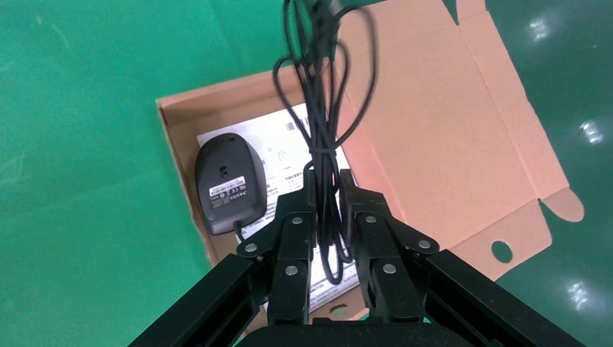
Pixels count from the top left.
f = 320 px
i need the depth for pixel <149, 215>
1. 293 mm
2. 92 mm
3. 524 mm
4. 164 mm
1.
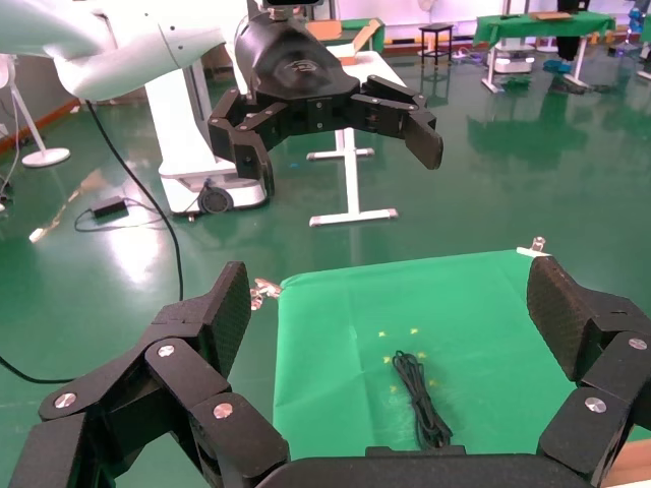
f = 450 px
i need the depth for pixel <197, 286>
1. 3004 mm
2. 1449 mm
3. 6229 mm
2.
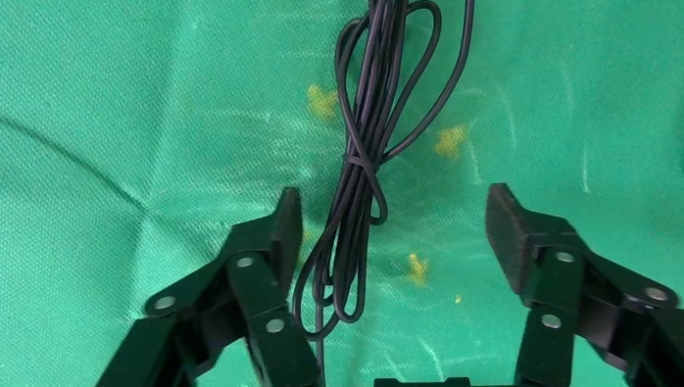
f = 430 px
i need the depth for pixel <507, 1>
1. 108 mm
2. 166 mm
2.
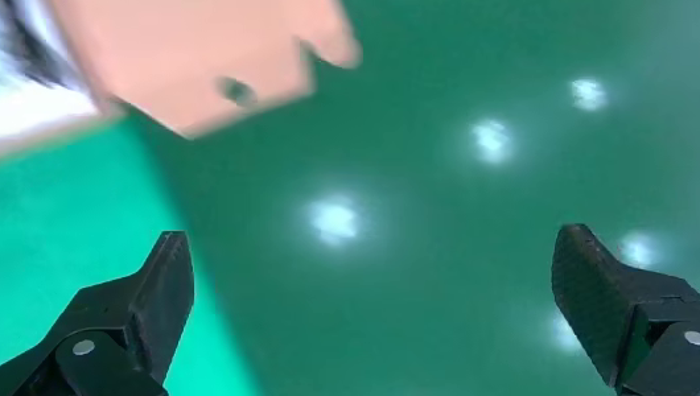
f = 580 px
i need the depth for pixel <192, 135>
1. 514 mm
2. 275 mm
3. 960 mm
1.
